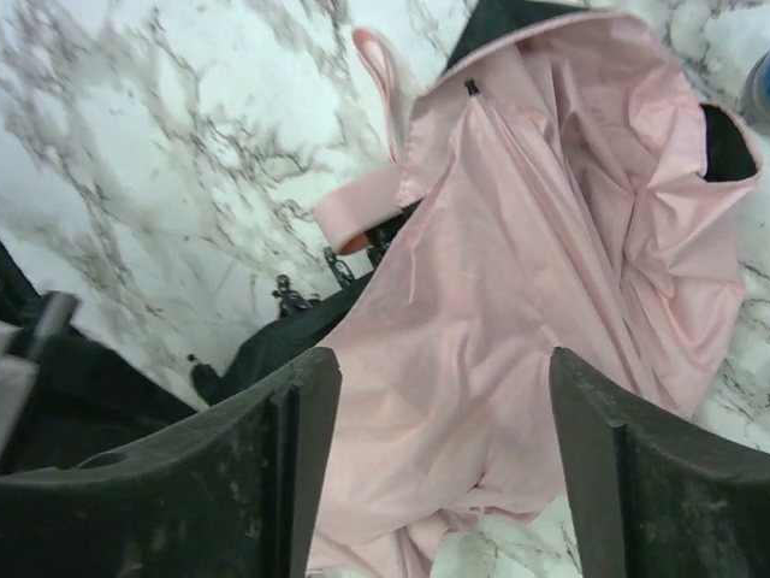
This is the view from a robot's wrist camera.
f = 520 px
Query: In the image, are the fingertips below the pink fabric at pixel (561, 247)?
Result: yes
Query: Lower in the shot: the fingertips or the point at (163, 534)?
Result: the point at (163, 534)
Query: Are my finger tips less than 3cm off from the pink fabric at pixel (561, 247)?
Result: no
